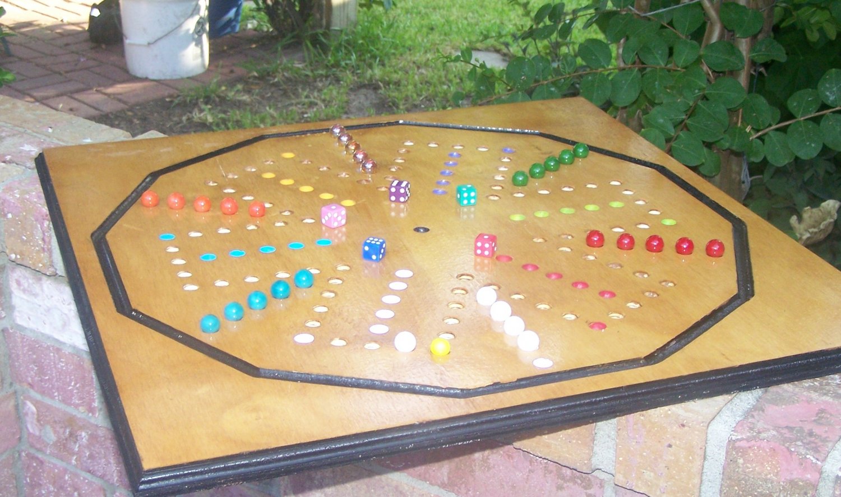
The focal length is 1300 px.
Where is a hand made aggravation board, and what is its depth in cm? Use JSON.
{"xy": [426, 258], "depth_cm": 100.7}
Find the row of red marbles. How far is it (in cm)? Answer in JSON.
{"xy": [655, 243], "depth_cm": 102.4}
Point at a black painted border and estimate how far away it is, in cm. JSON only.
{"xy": [424, 388], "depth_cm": 85.3}
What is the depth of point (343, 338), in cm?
89.9
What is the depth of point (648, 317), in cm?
93.4
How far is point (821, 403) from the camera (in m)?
0.953
